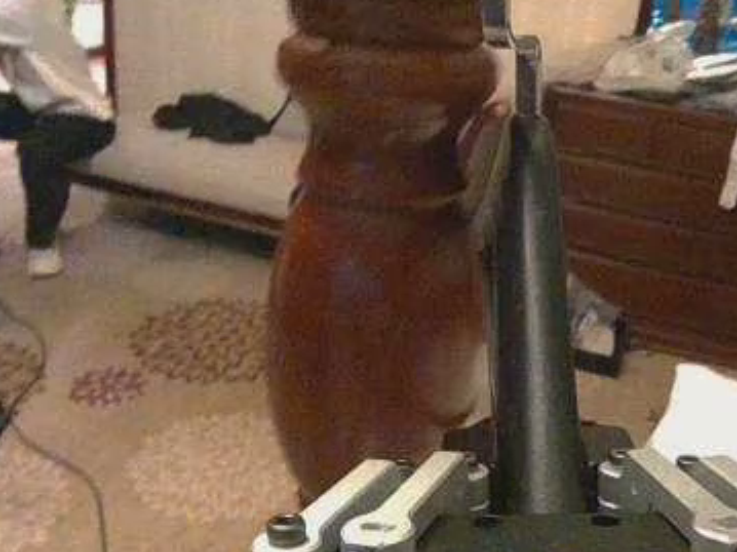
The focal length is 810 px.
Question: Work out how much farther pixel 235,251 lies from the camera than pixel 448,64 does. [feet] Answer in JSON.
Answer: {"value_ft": 10.6}

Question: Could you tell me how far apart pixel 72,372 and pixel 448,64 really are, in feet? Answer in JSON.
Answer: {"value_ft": 8.2}

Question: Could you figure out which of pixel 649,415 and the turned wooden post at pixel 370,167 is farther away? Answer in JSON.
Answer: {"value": "pixel 649,415"}

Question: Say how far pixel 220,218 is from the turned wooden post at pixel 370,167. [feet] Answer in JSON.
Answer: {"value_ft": 9.8}

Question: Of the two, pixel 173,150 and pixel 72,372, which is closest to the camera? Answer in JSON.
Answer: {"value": "pixel 72,372"}

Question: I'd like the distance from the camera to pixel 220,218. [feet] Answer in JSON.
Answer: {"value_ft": 10.5}

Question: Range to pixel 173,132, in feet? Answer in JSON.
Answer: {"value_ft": 11.7}

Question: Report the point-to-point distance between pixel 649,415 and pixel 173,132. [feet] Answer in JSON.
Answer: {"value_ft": 7.5}

